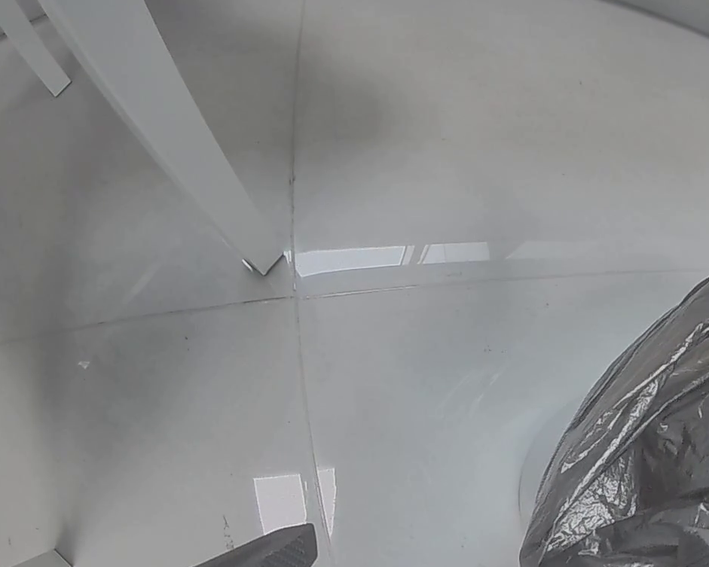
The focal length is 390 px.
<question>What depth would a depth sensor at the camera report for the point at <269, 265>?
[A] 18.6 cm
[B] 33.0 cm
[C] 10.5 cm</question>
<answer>B</answer>
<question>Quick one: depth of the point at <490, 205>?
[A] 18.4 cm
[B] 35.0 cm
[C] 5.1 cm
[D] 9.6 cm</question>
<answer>B</answer>
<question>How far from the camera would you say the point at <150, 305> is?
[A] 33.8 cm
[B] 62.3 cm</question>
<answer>A</answer>
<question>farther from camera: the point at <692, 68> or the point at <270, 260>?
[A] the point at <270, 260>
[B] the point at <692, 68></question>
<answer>B</answer>
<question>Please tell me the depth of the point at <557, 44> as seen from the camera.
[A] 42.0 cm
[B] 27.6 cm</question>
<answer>A</answer>
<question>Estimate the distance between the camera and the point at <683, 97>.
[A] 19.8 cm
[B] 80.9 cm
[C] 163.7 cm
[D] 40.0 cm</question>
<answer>D</answer>
